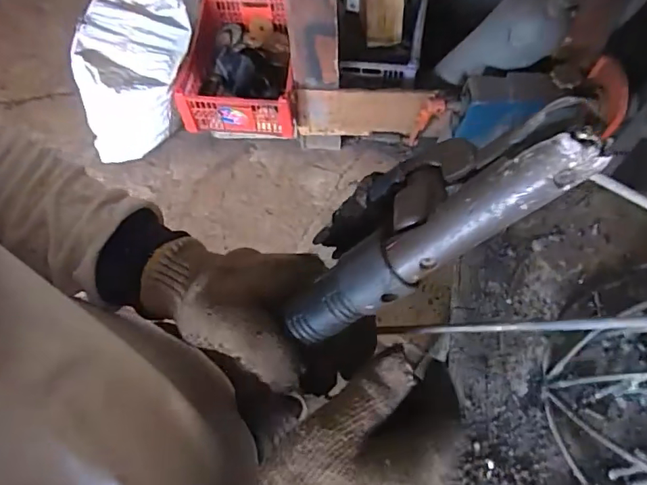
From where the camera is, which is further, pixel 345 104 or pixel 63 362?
pixel 345 104

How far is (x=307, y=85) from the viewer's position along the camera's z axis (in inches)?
54.39

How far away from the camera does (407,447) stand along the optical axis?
0.879 feet

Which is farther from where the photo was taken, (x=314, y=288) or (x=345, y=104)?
(x=345, y=104)

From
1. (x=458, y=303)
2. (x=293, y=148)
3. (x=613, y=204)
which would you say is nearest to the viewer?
(x=458, y=303)

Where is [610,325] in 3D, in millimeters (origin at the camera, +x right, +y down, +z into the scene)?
(142, 41, 247)

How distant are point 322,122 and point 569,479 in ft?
4.047

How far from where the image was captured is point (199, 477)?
29.3 centimetres

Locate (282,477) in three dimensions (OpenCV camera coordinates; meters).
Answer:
(-0.020, 0.116, 0.250)

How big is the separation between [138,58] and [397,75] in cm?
71.2

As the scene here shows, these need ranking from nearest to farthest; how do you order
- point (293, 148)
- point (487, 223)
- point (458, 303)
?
1. point (487, 223)
2. point (458, 303)
3. point (293, 148)

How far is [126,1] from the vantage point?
4.705 feet

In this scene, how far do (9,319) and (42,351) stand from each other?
0.073ft

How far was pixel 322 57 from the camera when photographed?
50.77 inches

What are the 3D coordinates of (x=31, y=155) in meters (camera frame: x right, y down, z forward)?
(-0.199, -0.059, 0.352)

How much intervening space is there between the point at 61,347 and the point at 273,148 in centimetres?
137.4

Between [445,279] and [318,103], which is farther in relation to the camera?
[318,103]

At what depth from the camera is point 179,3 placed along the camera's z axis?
4.815ft

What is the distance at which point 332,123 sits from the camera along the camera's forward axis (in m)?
1.479

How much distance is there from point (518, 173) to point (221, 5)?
5.164 ft

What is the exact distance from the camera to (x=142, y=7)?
4.732ft

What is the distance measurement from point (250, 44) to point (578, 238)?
1384 millimetres

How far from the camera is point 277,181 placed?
160.3 cm
